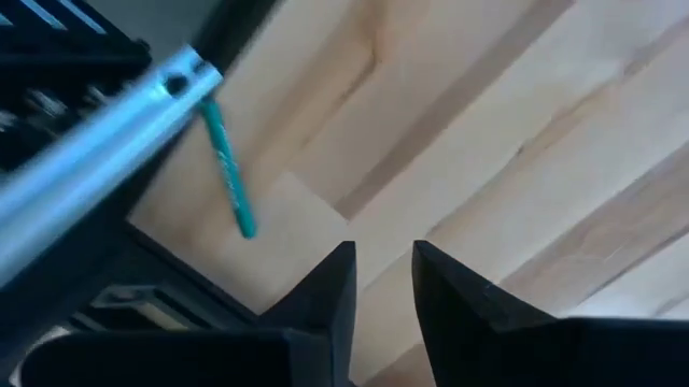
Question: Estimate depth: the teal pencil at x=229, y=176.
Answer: 20.4 cm

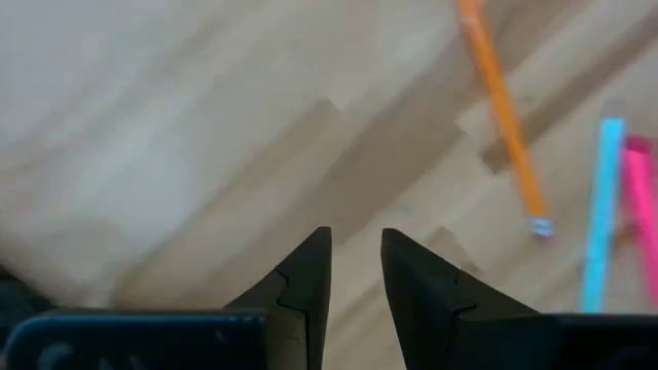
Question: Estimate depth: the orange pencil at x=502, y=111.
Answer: 18.4 cm

